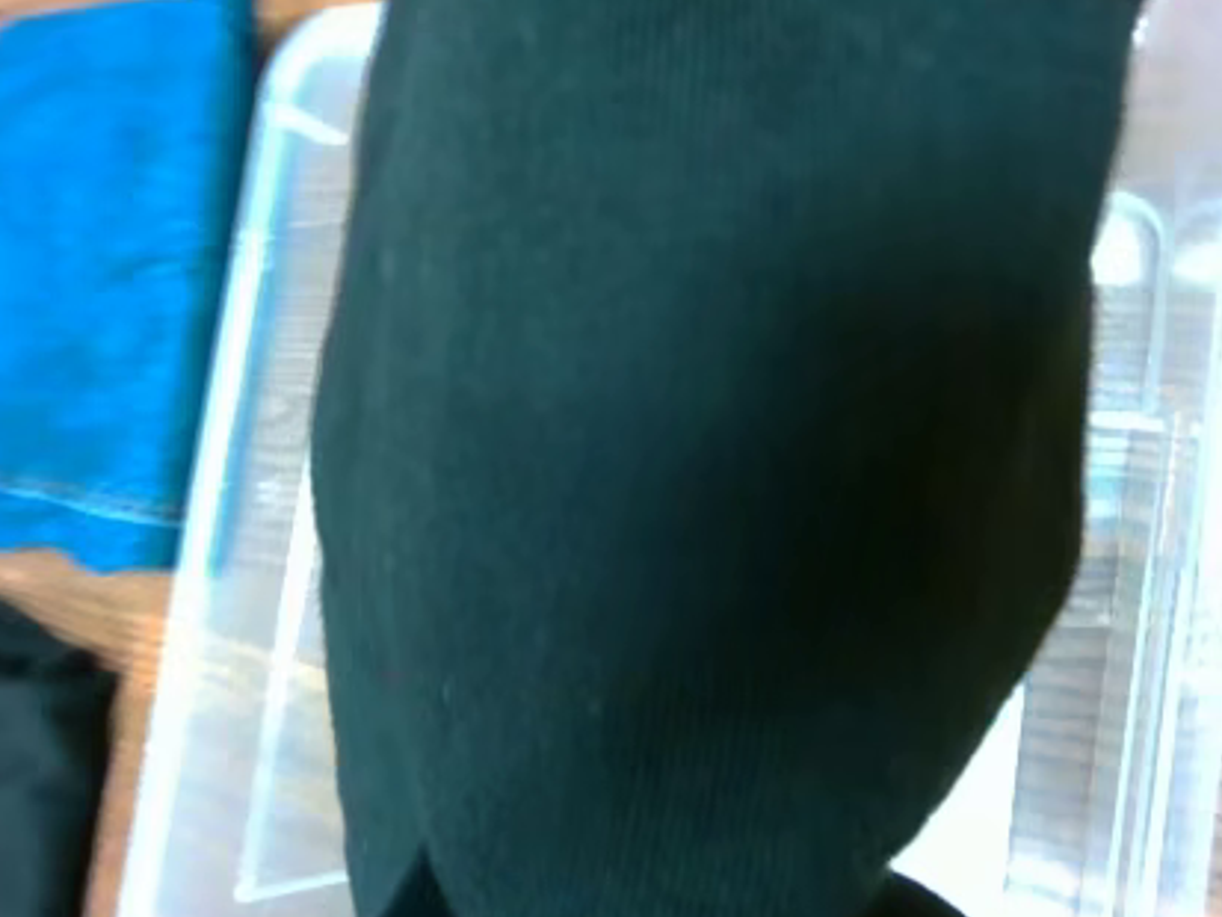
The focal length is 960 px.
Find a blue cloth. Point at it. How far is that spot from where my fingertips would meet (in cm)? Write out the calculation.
Where the fingertips would meet: at (596, 795), depth ≈ 9.5 cm
Blue cloth: at (45, 462), depth ≈ 47.7 cm
Ahead = object depth - fingertip depth = 47.7 - 9.5 = 38.2 cm
Right of the fingertips ≈ -27.6 cm
Down from the fingertips ≈ -2.5 cm
Distance = √(ahead² + right² + down²) = √(38.2² + (-27.6)² + (-2.5)²) = 47.2 cm
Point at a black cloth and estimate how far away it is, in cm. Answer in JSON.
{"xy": [702, 415], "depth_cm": 7.4}
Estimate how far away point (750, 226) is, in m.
0.073
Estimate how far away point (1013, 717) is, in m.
0.302
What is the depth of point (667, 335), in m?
0.074
